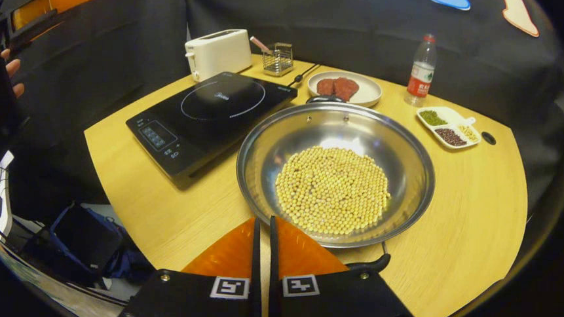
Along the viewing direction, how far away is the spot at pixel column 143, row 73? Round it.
~0.83 m.
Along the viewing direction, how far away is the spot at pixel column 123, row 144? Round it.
~0.36 m.
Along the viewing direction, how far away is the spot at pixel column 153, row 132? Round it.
~0.33 m.
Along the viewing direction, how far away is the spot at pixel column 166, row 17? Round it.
~0.70 m.
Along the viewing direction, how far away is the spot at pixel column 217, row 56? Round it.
~0.52 m.
